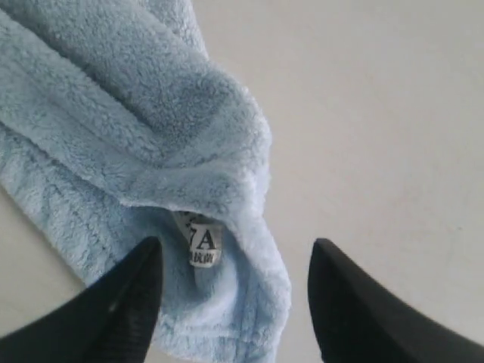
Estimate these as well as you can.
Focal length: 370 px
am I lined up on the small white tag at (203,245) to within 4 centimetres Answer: Yes
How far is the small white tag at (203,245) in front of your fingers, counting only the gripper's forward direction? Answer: Approx. 4.8 centimetres.
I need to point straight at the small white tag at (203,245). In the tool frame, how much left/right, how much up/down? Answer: 1.7 centimetres left, then 2.2 centimetres down.
